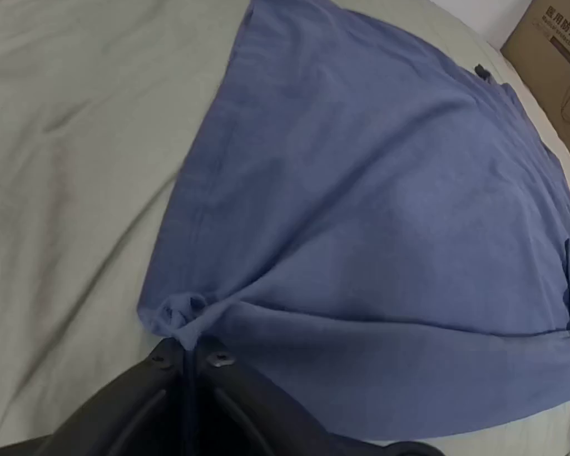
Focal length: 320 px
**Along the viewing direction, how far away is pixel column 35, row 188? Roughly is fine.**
12 centimeters.

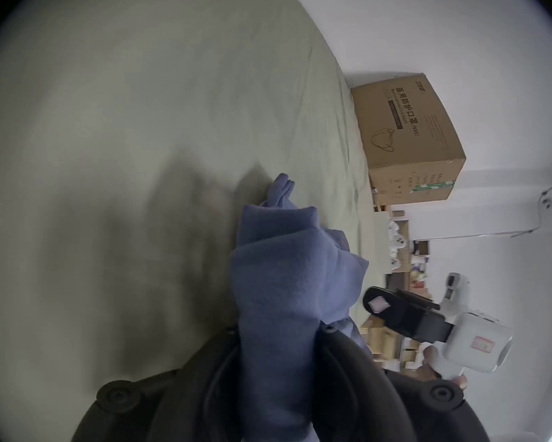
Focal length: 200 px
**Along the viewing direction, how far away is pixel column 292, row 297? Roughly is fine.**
8 centimeters.

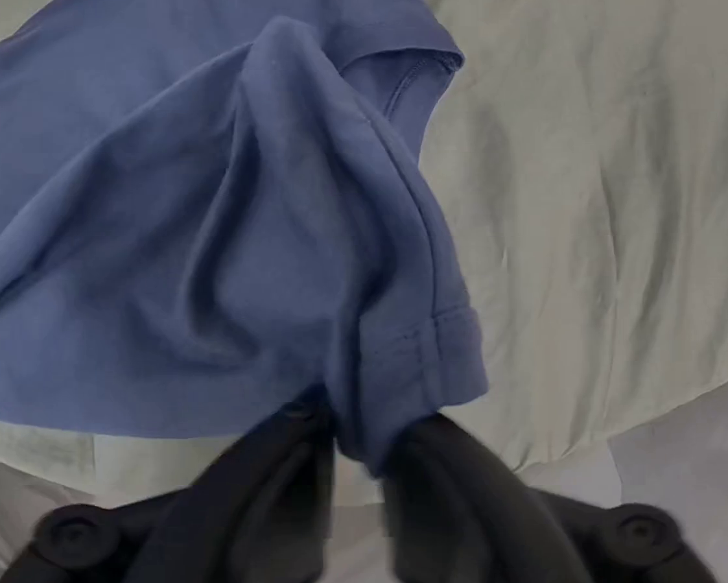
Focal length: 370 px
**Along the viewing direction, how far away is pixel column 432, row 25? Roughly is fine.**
13 centimeters.

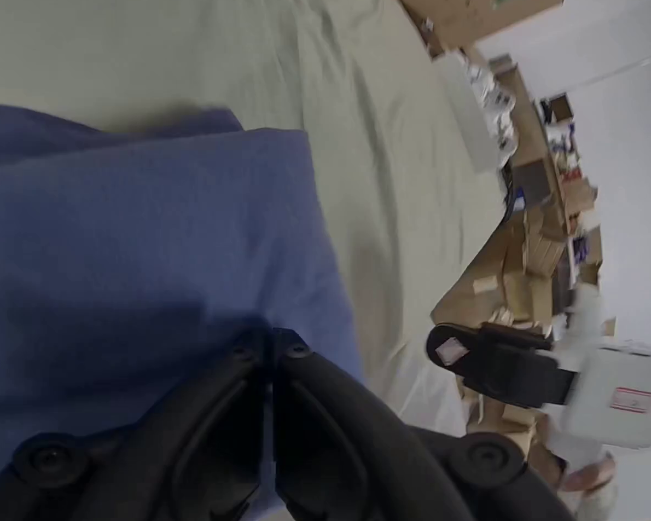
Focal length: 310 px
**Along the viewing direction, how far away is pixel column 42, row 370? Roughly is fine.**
7 centimeters.

